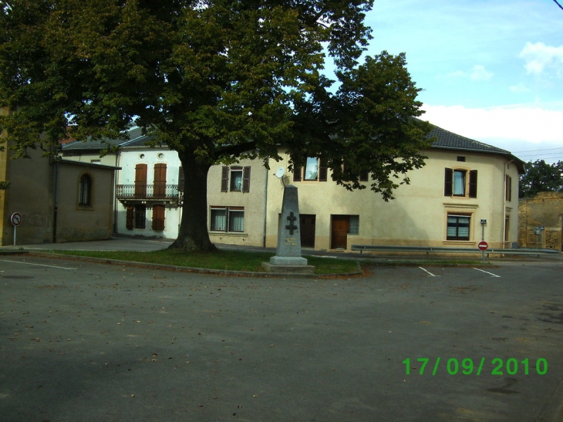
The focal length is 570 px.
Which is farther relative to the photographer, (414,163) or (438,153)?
(438,153)

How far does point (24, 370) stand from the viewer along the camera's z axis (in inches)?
249

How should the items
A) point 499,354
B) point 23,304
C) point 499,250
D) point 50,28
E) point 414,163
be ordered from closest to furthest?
point 499,354, point 23,304, point 50,28, point 414,163, point 499,250

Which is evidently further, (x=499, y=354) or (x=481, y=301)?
(x=481, y=301)

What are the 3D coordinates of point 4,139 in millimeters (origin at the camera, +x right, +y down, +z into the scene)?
(-9589, -2481, 19750)

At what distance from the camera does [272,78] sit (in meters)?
18.1

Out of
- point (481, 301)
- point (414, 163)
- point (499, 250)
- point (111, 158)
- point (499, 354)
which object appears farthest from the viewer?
point (111, 158)

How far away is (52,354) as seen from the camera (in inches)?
279

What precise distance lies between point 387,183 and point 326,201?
53.3 feet

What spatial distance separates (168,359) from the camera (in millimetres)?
7102

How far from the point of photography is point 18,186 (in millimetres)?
28938

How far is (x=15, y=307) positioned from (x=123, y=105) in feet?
29.9

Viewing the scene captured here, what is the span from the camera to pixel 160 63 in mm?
18953

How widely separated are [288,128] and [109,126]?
5816 millimetres

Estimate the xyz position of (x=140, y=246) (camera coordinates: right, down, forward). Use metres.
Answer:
(-8.13, 2.05, 32.97)

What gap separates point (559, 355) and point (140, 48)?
14.9 m

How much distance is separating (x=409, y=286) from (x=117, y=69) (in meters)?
11.0

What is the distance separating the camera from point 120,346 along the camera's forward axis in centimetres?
770

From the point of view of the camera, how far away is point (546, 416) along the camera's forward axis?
5617 millimetres

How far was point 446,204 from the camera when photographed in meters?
37.8

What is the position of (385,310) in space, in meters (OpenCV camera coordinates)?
(2.19, 2.10, 12.08)

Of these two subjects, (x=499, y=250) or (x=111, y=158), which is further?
(x=111, y=158)

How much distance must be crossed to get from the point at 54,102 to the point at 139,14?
4.18 metres
